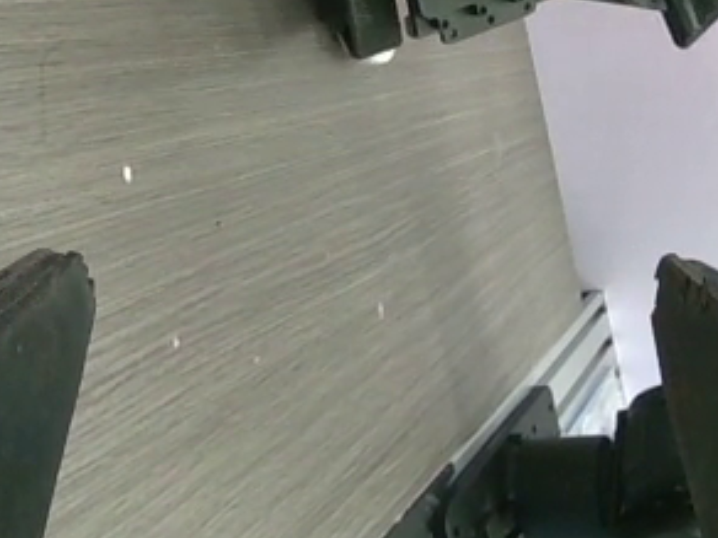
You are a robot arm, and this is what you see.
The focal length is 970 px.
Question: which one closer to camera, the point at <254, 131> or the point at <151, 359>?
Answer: the point at <151, 359>

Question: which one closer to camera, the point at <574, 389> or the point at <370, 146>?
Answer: the point at <370, 146>

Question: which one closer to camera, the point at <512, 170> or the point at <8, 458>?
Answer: the point at <8, 458>

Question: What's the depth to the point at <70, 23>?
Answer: approximately 31.8 centimeters

